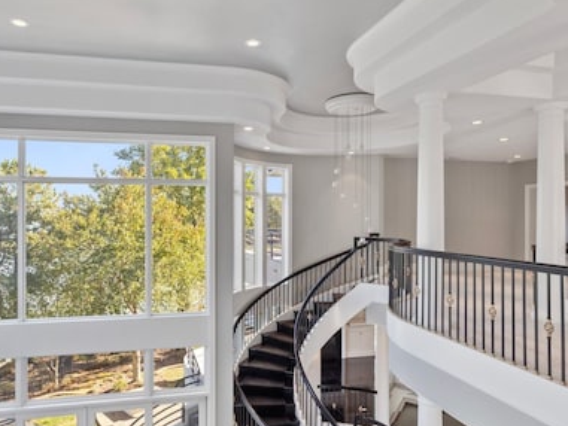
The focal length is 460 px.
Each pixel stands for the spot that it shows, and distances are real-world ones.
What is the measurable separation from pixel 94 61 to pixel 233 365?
14.0 feet

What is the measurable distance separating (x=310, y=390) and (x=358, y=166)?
538 cm

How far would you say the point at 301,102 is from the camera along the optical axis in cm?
766

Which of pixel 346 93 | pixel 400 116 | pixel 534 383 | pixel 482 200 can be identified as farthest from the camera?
pixel 482 200

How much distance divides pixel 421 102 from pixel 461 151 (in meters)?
5.07

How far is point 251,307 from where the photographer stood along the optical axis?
8.23 m

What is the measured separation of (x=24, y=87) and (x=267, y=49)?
9.25 feet

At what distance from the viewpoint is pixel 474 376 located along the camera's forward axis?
4.05 m

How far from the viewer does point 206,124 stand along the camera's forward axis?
5.96 metres

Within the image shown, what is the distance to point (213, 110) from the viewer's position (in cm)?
572

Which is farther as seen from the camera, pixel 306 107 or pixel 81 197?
pixel 306 107

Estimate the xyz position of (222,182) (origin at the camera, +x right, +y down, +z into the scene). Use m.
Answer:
(-0.83, -0.41, 6.07)

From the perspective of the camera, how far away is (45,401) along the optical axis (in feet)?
17.7

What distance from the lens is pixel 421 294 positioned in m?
5.05

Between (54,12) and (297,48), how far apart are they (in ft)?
8.26

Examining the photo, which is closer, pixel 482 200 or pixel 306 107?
pixel 306 107

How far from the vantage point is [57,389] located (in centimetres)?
545

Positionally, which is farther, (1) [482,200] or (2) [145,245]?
(1) [482,200]

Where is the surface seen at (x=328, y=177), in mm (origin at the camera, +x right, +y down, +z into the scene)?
(909, -752, 10074)

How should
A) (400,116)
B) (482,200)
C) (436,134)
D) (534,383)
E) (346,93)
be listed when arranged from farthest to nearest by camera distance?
(482,200), (400,116), (346,93), (436,134), (534,383)

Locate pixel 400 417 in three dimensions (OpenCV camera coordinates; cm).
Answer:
(245, 443, 1036)

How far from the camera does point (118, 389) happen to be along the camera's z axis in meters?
5.70

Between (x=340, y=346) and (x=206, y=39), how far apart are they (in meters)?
8.63
